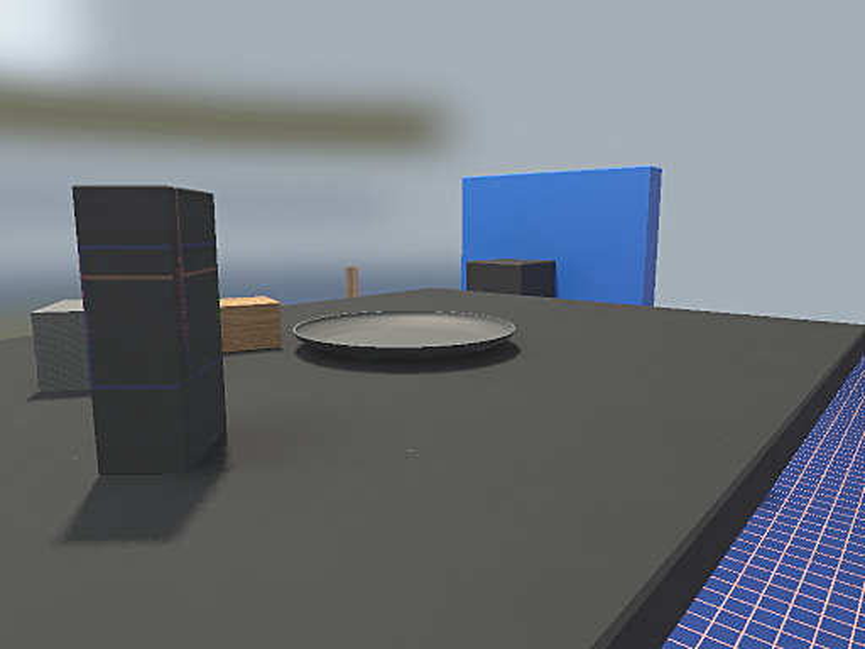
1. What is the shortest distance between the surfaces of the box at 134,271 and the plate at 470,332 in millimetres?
145 mm
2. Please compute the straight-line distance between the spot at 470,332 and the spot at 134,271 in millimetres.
377 mm
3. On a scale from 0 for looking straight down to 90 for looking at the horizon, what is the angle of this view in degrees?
81°
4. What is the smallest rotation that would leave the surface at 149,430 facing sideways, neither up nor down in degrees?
0°
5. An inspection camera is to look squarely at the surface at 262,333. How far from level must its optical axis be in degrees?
0°
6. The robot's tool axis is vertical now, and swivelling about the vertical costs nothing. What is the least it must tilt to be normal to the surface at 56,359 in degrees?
90°
